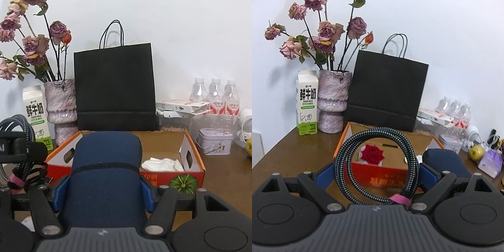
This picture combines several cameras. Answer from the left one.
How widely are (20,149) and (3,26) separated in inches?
19.09

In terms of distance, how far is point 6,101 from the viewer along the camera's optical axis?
2.371ft

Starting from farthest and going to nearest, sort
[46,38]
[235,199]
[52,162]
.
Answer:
[46,38] → [52,162] → [235,199]

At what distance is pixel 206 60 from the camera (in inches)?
21.08

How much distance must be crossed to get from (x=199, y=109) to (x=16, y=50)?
0.777 meters

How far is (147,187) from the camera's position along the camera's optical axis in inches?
4.09

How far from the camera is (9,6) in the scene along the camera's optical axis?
0.360m

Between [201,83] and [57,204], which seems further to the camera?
[201,83]

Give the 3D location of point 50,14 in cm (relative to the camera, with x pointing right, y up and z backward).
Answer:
(-29.1, 47.1, -57.1)

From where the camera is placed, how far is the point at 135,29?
549 mm

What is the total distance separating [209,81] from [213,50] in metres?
0.113

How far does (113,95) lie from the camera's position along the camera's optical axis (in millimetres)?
518

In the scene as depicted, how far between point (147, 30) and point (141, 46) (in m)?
0.146

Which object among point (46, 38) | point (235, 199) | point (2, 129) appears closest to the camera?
point (2, 129)

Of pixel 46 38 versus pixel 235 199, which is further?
pixel 46 38

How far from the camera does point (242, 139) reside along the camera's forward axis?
528mm

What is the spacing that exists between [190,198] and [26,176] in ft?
0.459

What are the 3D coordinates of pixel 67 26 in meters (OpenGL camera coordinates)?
(-0.213, 0.393, -0.579)

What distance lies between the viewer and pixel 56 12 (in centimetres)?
56.7

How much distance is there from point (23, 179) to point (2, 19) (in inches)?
36.08

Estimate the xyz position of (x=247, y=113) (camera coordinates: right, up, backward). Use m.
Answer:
(0.422, 0.050, -0.502)

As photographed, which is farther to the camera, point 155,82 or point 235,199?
point 155,82

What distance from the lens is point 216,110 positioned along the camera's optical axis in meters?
0.527
